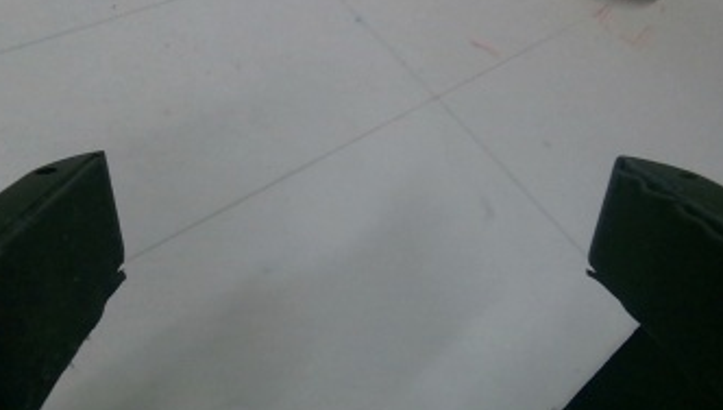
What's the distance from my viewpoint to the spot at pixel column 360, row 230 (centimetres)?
15.5
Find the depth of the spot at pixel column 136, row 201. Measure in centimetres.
14.1
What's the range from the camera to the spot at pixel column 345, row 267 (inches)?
5.8
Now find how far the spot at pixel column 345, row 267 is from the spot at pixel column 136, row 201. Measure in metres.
0.068
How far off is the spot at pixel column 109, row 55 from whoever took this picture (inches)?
6.5
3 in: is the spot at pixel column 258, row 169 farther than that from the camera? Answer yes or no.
yes
